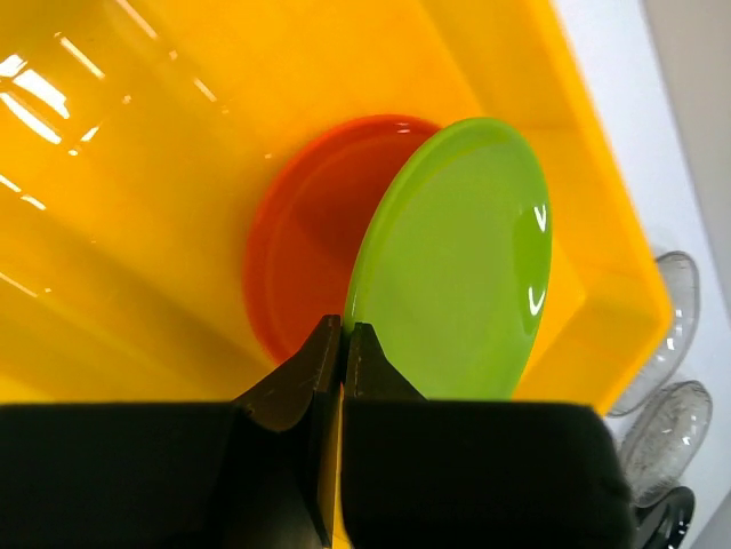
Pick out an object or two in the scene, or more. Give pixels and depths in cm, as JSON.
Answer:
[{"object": "yellow bin", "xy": [206, 126], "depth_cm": 19.2}, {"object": "glossy round lime plate", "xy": [458, 263], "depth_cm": 19.1}]

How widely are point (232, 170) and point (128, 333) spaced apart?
8.7 cm

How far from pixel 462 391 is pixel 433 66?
165 mm

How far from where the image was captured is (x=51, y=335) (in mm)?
172

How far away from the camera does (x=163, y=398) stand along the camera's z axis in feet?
0.698

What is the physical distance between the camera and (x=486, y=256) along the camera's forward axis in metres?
0.203

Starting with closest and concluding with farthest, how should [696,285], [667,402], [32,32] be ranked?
[32,32], [696,285], [667,402]

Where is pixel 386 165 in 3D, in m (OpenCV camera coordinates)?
(0.011, -0.057, 0.226)

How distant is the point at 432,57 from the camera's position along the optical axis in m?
0.232

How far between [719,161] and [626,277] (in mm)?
152

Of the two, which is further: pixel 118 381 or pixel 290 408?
pixel 118 381

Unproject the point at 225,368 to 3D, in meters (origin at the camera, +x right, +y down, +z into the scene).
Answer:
(-0.071, 0.046, 0.228)

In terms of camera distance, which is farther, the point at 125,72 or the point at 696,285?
the point at 696,285

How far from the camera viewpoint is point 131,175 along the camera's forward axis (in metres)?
0.184

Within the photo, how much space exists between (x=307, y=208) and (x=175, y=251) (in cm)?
6.2

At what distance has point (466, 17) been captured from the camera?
0.695 ft

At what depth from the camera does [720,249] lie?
0.424m

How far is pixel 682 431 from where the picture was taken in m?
0.515
